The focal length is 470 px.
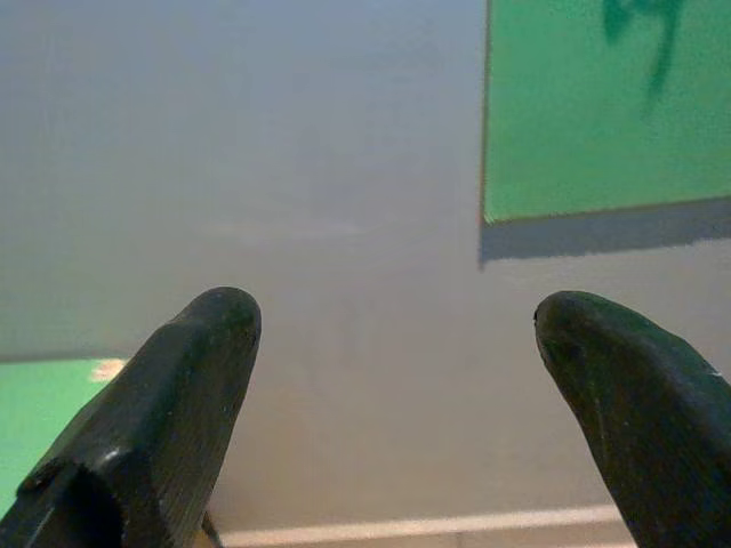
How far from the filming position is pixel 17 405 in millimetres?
401

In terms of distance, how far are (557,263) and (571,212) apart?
56 millimetres

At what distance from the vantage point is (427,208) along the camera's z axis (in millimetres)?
364

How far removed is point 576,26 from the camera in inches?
10.52

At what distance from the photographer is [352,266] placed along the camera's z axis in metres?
0.403

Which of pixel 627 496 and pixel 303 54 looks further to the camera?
pixel 303 54

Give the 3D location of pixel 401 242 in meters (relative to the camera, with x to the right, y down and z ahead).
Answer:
(0.027, -0.025, 0.387)

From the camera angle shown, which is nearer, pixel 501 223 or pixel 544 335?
pixel 544 335

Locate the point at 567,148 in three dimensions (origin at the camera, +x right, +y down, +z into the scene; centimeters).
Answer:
(13.7, -8.6, 32.1)

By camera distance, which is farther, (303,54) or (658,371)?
(303,54)

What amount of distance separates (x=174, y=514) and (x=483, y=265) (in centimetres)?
36.2

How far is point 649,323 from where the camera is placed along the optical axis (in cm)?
7.9

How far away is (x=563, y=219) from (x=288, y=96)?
0.231m

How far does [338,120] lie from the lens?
311 millimetres

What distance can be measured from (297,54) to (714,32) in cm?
24.5

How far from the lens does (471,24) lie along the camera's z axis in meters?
0.270

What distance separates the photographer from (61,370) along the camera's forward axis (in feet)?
1.393

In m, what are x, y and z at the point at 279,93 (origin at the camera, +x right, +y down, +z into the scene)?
(-0.058, -0.115, 0.297)

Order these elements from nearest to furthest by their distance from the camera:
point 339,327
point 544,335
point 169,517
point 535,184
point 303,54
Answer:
point 169,517, point 544,335, point 303,54, point 535,184, point 339,327

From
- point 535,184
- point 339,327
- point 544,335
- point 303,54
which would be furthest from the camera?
point 339,327

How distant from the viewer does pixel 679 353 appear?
69 mm

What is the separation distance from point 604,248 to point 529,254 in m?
0.064

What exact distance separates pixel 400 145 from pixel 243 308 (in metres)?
0.255
